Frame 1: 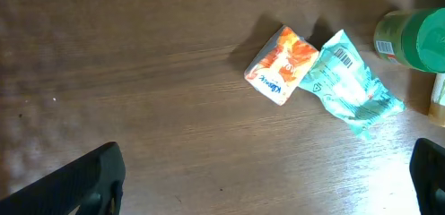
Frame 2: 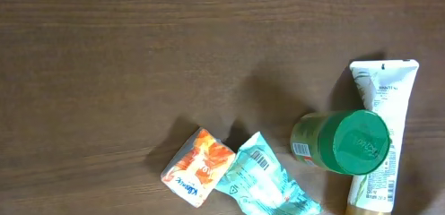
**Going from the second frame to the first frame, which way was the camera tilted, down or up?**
Down.

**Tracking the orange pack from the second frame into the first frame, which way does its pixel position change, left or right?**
Right.

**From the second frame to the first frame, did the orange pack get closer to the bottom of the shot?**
No.

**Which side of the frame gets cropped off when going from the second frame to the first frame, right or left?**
Right.

